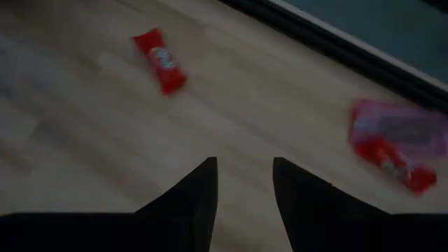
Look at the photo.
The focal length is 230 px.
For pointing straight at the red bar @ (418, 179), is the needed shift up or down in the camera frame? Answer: down
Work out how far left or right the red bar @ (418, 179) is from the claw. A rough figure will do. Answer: right 206 mm
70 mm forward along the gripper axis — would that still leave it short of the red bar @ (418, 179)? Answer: yes
